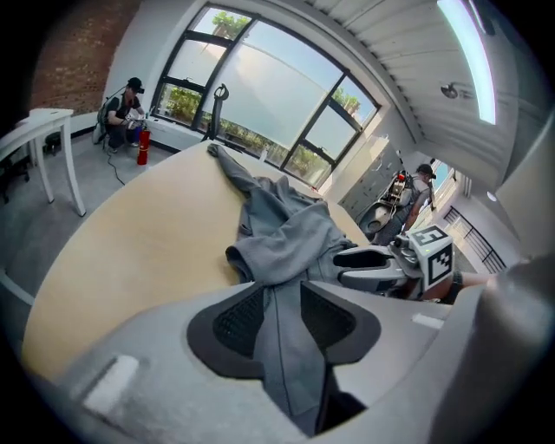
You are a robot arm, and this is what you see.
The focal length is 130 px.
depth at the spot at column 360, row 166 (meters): 1.785
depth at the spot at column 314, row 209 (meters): 0.437
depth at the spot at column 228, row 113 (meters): 1.610
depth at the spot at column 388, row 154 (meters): 1.530
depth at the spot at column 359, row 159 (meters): 1.830
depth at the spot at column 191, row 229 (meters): 0.188
